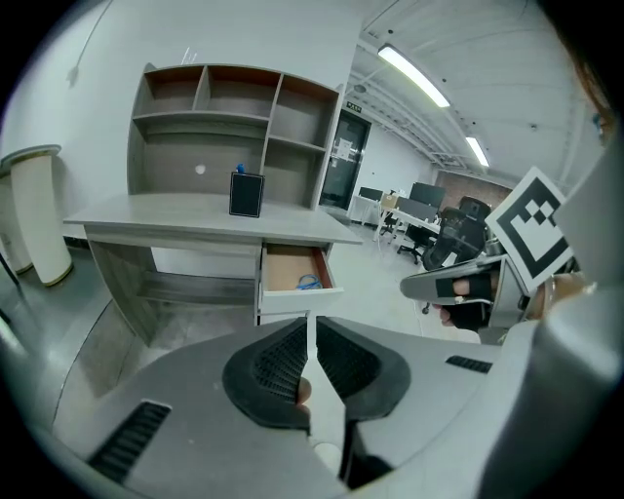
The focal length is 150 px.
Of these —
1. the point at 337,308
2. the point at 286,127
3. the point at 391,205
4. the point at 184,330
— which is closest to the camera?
the point at 286,127

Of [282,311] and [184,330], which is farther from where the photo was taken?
[184,330]

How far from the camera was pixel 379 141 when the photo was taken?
121.62 inches

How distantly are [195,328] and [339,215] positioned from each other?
3.504 m

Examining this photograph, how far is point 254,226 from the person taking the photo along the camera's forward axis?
0.342m

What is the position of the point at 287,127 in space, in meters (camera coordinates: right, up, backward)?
(-0.107, 0.556, -0.563)

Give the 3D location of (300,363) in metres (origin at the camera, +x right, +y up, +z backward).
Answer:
(-0.007, -0.086, -0.094)

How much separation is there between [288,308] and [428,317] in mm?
1536

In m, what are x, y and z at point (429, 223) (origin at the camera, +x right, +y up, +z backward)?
(1.764, 0.361, -1.832)

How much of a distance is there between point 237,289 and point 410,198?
2.809m

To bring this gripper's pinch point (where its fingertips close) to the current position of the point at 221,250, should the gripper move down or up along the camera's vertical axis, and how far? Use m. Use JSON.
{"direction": "up", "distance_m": 0.045}

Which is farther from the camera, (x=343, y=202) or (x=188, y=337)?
(x=343, y=202)

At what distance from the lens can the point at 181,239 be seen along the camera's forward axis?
30.4cm

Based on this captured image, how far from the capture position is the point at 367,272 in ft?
5.627

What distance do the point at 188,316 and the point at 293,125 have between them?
1212mm

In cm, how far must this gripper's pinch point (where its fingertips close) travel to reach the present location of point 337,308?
109.6

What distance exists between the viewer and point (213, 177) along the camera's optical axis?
22.81 inches

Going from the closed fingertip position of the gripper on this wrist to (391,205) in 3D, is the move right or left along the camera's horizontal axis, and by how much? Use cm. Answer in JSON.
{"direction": "right", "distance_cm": 147.0}

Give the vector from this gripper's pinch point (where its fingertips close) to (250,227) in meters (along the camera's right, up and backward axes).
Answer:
(-0.151, 0.102, -0.223)

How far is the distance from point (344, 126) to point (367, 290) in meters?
3.618

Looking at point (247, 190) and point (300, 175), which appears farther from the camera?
point (300, 175)

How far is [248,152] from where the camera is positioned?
0.573 m

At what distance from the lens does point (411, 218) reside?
6.740 feet

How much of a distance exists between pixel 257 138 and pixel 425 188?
2.552 meters

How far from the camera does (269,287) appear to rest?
0.385 metres

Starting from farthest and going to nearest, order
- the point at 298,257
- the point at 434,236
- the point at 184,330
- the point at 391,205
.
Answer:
the point at 391,205
the point at 434,236
the point at 184,330
the point at 298,257

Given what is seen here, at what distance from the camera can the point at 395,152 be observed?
10.788ft
